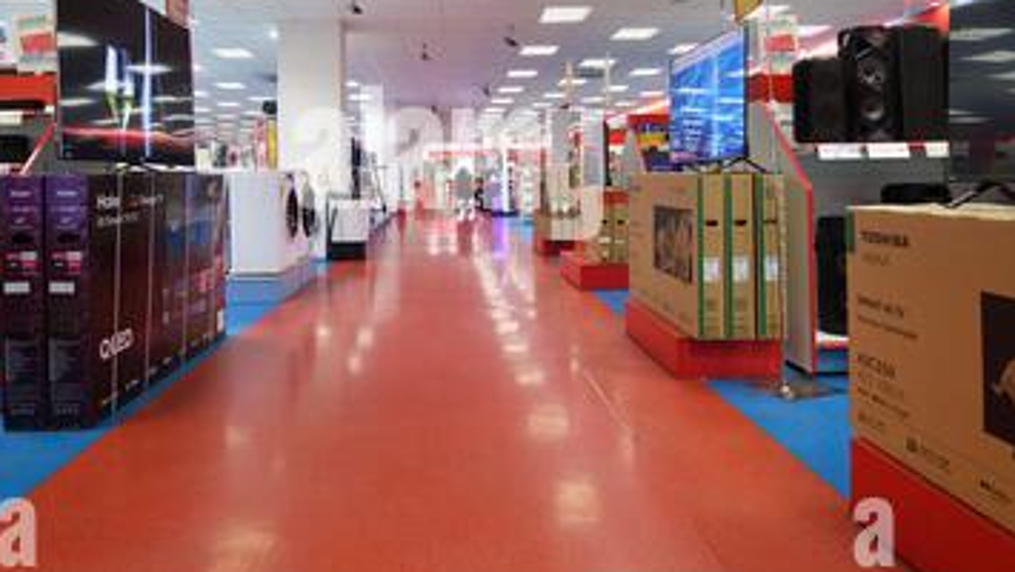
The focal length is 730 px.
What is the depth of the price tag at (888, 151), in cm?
412.9
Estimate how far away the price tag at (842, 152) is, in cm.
419.9
